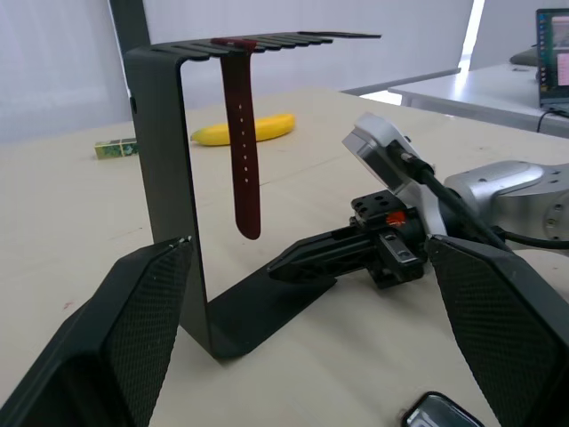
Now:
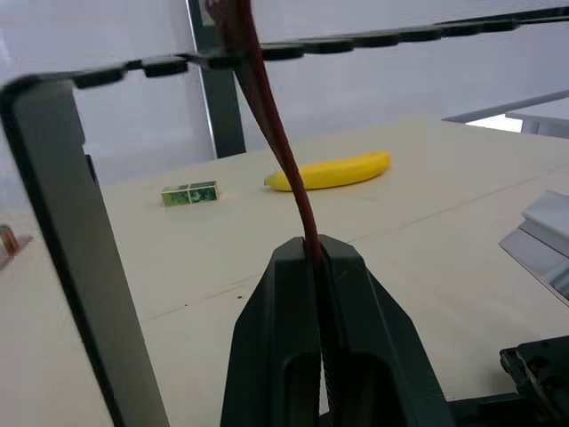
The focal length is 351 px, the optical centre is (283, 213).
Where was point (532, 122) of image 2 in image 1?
[407, 97]
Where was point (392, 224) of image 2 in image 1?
[298, 168]
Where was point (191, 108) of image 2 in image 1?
[106, 68]
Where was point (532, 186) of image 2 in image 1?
hidden
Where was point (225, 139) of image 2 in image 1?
hidden
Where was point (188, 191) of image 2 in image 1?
[120, 145]
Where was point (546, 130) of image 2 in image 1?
[419, 104]
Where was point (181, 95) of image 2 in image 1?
[95, 54]
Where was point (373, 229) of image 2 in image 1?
[284, 172]
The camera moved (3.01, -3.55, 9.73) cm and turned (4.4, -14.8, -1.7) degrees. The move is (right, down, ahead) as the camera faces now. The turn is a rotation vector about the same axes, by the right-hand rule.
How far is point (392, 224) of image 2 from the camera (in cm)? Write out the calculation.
In image 1: (298, 168)
Lens distortion: small
Without the rotation = (298, 168) rotated by (-4.4, 14.8, 1.7) degrees = (393, 196)
Disparity in y = 196 - 224 = -28 px
Pixels from centre = 196 - 213 = -17 px
Depth = (focal length × move down - pixels from centre × move ahead) / disparity = (351 × (-3.55) - (-17) × 9.73) / (-28) = (-1246.05 - (-165.41)) / (-28) = -1080.64 / (-28) = 38.6 cm
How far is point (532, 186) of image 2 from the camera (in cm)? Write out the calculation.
In image 1: hidden, so can't triangulate
Estimated depth ≈ 42.9 cm
